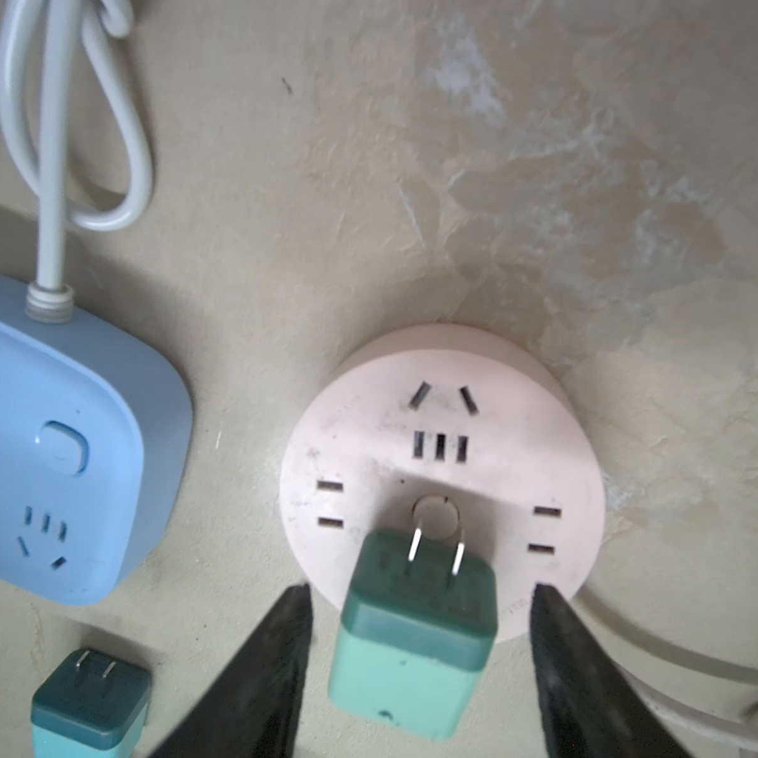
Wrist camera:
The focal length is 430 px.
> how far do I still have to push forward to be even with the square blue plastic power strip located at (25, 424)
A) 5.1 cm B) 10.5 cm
A
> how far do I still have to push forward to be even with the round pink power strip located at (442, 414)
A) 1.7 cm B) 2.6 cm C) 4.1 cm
C
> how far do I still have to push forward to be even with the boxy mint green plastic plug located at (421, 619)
1.2 cm
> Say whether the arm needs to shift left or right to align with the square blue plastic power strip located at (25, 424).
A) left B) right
A
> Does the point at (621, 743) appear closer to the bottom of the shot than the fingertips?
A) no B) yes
B
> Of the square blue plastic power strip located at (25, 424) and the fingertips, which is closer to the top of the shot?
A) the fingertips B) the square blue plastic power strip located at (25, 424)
B
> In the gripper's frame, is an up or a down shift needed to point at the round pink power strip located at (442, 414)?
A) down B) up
B
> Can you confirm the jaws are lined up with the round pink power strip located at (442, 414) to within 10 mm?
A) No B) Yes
A
